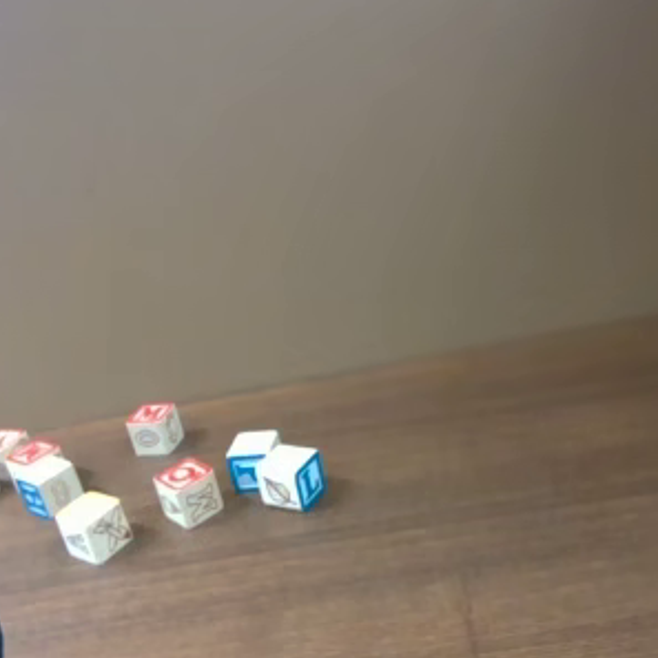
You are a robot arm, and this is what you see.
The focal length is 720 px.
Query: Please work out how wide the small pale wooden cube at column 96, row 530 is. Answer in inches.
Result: Approximately 1.5 inches.
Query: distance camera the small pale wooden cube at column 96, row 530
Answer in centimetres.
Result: Approximately 43.6 centimetres.
